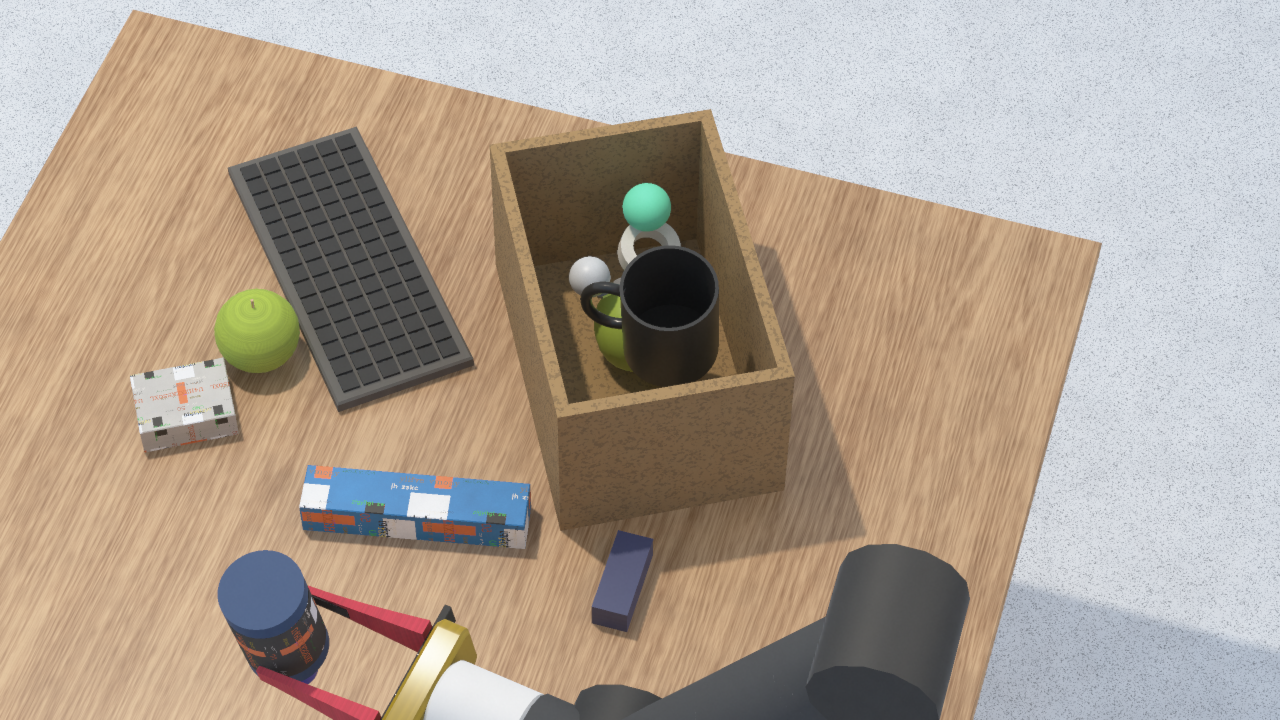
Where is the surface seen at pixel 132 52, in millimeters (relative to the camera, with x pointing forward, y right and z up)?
(2750, -498, 302)

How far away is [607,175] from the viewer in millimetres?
2511

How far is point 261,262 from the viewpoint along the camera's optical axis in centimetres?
259.6

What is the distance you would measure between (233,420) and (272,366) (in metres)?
0.064

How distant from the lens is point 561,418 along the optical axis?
2289 mm

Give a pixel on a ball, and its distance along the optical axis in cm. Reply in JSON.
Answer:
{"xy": [588, 273], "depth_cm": 244.5}

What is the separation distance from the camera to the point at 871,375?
2.525m

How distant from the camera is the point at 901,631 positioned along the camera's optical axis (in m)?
1.808

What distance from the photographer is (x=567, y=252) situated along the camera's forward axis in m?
2.587

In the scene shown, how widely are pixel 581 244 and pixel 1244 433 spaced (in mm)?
1041

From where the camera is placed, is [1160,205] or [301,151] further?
[1160,205]

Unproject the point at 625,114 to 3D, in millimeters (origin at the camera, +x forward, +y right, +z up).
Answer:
(3552, -18, 311)

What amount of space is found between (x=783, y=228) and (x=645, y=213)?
20.9 centimetres

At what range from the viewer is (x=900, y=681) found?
1794 millimetres

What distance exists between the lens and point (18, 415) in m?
2.491

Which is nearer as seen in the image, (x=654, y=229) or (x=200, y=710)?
(x=200, y=710)

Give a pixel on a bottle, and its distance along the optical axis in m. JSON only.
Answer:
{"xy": [274, 615], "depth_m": 2.009}

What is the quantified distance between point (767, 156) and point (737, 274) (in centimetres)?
109.9

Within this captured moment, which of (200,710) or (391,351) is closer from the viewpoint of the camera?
(200,710)
